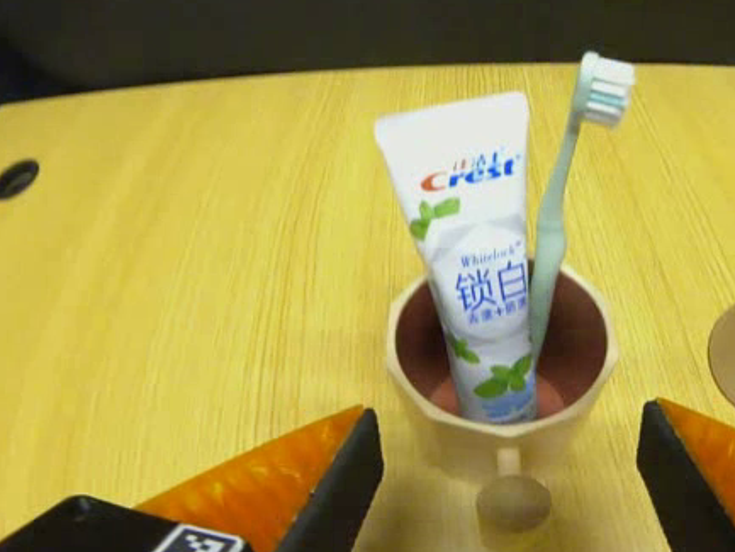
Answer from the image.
what is distance between the wooden desktop at pixel (151, 316) and the beige cup at pixel (476, 439)
Answer in metres. Round it. Leave out the unit.
Answer: 0.22
the depth at the beige cup at pixel (476, 439)? Answer in metres. Round it. Leave out the unit.
Answer: 0.16
Quick one: the surface at (617, 376) nearer the lens than the wooden desktop at pixel (151, 316)?
Answer: yes
